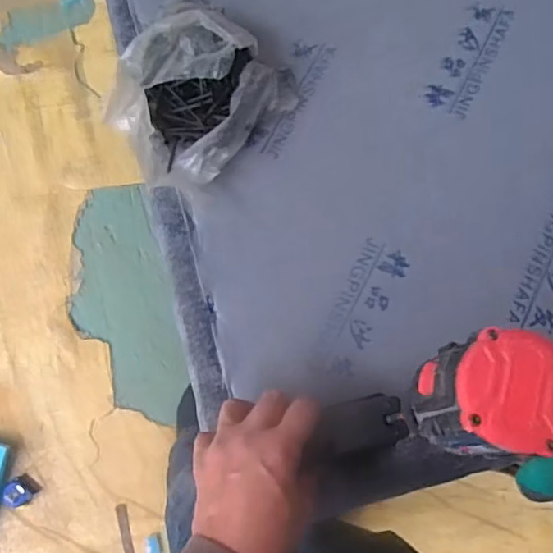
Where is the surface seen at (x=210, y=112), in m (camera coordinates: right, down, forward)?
(-0.064, -0.158, 0.565)

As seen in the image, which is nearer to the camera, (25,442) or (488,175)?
(488,175)

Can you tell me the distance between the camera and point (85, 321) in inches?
48.99

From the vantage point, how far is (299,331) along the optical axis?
555 mm

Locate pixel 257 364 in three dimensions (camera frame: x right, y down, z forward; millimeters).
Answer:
(-18, 83, 544)

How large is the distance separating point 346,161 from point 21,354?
925 millimetres

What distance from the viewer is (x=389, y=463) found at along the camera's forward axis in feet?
1.737

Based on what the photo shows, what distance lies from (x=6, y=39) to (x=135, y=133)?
0.923 m

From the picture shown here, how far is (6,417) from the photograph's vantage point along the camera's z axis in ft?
4.004

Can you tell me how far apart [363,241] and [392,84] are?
18.3 cm

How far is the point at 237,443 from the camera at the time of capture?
0.431 metres

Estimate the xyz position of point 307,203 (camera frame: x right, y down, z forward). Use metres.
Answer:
(0.031, -0.073, 0.585)

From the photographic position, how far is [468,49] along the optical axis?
646mm

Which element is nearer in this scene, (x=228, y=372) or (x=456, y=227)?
(x=228, y=372)

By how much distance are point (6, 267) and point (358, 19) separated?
929mm

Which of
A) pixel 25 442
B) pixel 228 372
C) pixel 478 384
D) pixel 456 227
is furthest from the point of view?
pixel 25 442

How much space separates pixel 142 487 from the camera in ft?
4.039

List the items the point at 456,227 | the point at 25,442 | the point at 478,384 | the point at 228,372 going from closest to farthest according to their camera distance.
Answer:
the point at 478,384, the point at 228,372, the point at 456,227, the point at 25,442

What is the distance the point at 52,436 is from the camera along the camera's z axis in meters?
1.223

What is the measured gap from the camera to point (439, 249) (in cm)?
58.1

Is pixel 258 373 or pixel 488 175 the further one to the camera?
pixel 488 175

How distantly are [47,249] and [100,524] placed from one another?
23.74 inches

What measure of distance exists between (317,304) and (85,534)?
95.1cm
